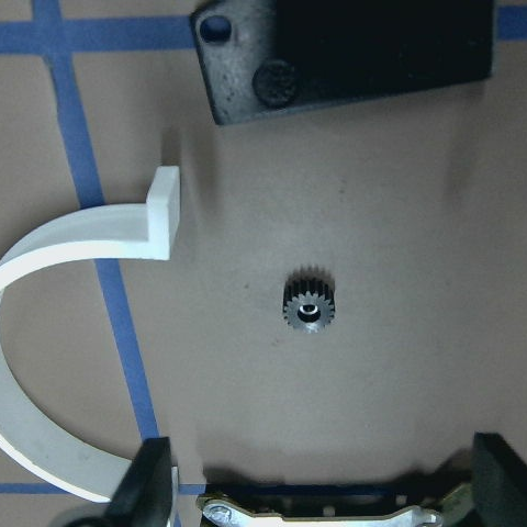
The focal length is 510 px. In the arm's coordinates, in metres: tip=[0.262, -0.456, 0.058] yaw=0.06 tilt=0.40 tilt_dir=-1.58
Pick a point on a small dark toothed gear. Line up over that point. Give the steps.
Small dark toothed gear: at (310, 302)
Going straight down, the gripper lands at: (314, 335)
Error right in the image ≈ -0.001 m
Error up in the image ≈ 0.016 m
Image right, in the arm's axes = (cos(yaw), sin(yaw)) = (cos(0.06), sin(0.06)) = (0.998, 0.060)
Image up, in the arm's axes = (-sin(yaw), cos(yaw)) = (-0.060, 0.998)
Move = error right * image right + error up * image up = -0.001 * (0.998, 0.060) + 0.016 * (-0.060, 0.998) = (-0.002, 0.016) m
New position = tip + move = (0.262, -0.456) + (-0.002, 0.016) = (0.260, -0.440) m
Distance to move = sqrt((-0.002)^2 + 0.016^2) = 0.016 m
Lined up before the move (within 0.02 m)? 0.016 < 0.02, so yes
